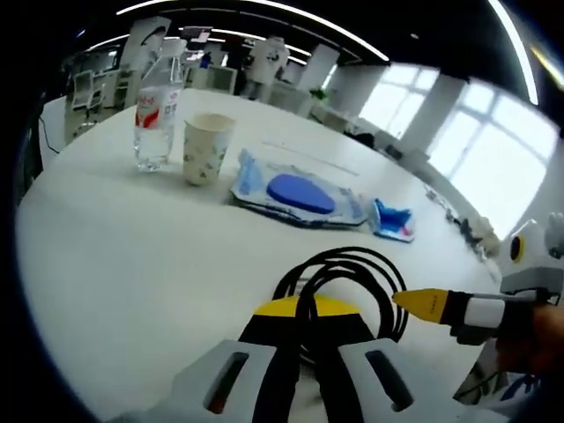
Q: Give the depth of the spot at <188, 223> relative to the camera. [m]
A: 0.169 metres.
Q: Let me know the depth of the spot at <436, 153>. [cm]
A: 207.8 centimetres.
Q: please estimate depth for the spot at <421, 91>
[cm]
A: 227.6 centimetres.
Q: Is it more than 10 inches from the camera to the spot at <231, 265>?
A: No.
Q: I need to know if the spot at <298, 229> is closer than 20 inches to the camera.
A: Yes.
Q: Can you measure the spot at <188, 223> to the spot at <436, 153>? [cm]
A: 297.6 centimetres.
